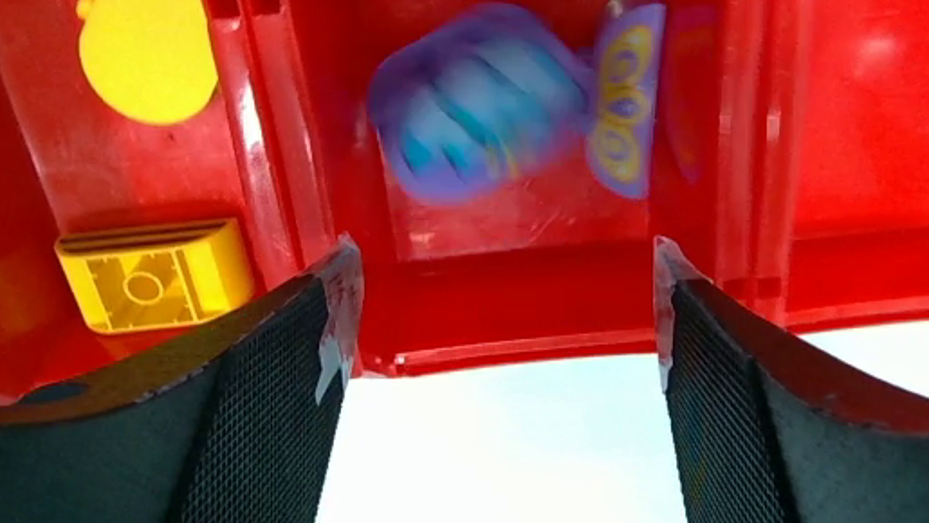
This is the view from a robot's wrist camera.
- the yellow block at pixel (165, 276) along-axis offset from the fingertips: 4.8 cm
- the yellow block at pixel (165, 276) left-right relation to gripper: Left
